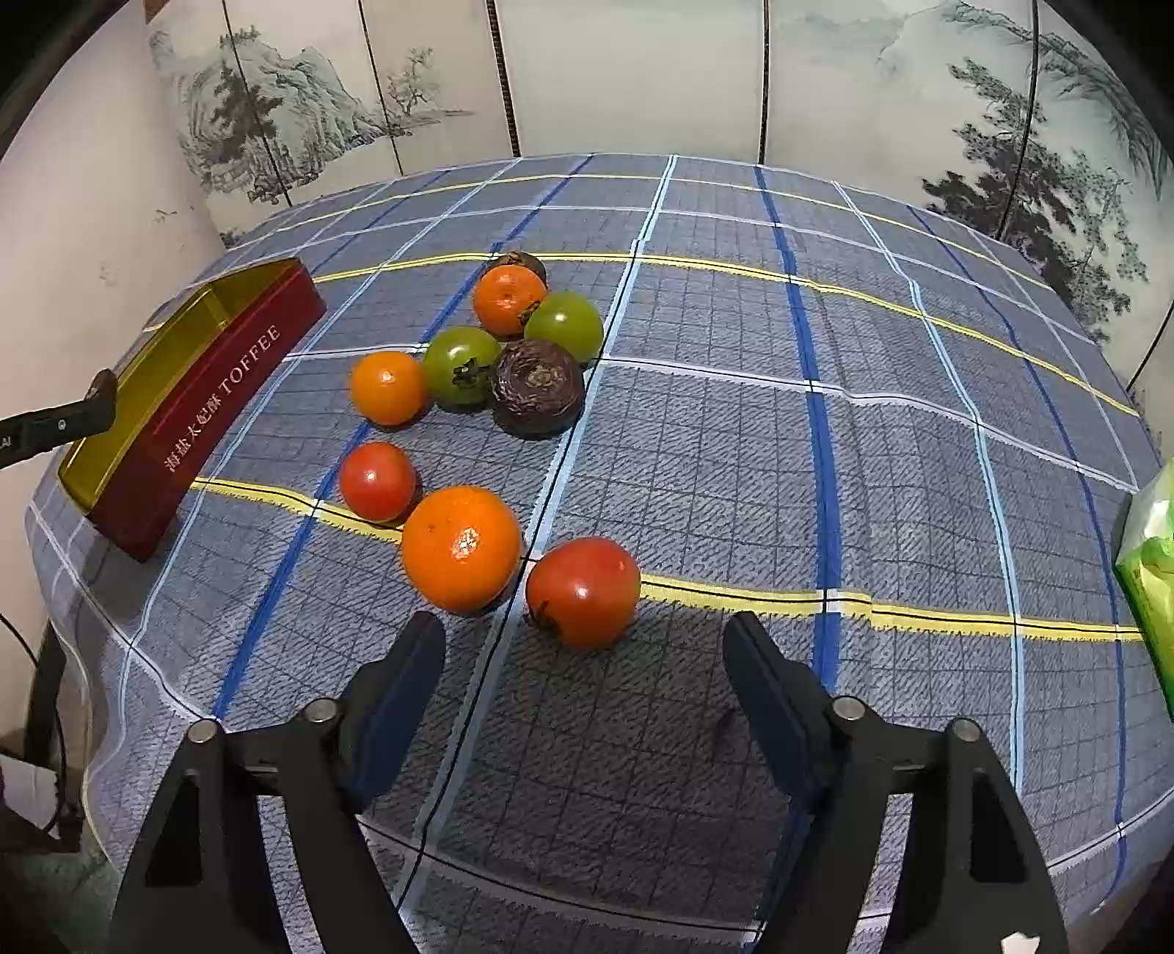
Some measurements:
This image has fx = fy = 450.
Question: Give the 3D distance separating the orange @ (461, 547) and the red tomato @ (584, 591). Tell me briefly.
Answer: Somewhere around 0.038 m.

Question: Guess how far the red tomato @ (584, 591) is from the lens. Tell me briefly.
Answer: Maybe 0.119 m.

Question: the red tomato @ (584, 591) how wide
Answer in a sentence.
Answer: That'd be about 0.031 m.

